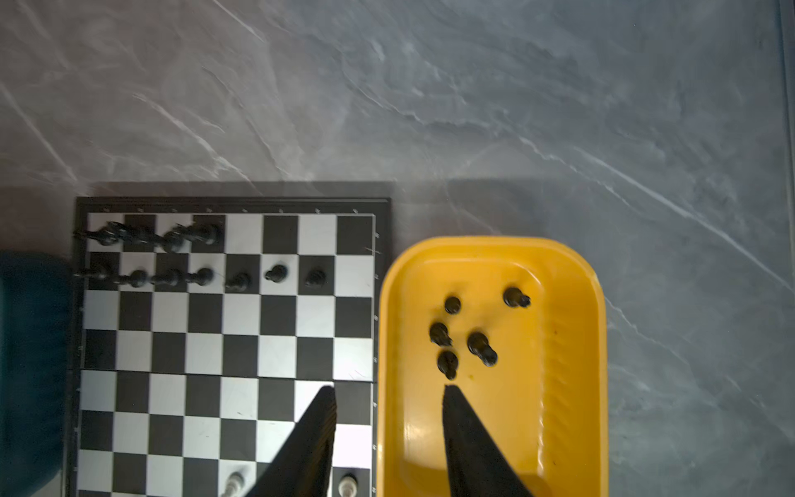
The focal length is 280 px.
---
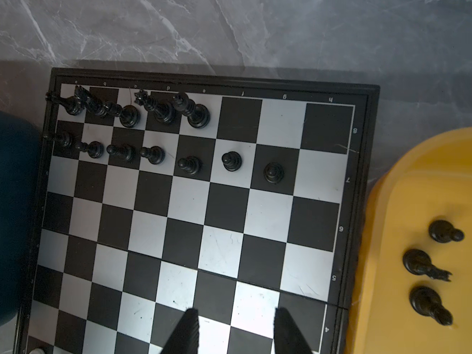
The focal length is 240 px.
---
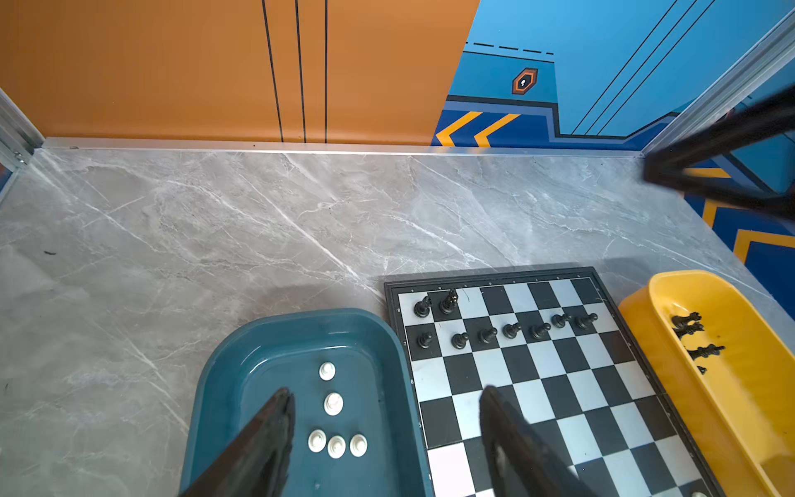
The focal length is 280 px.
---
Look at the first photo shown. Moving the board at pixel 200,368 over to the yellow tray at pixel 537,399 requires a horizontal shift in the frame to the right.
